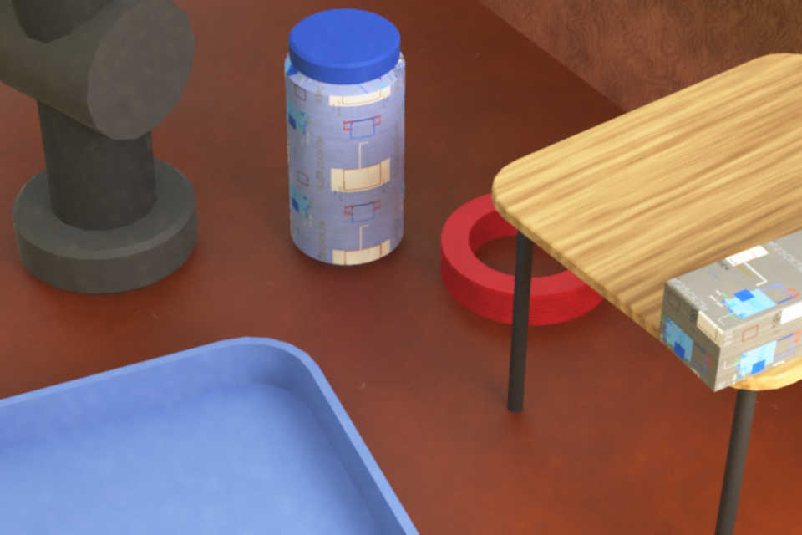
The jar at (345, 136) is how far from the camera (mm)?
1119 mm

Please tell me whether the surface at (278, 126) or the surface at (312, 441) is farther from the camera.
the surface at (278, 126)

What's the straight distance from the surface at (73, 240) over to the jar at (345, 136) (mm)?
184 mm

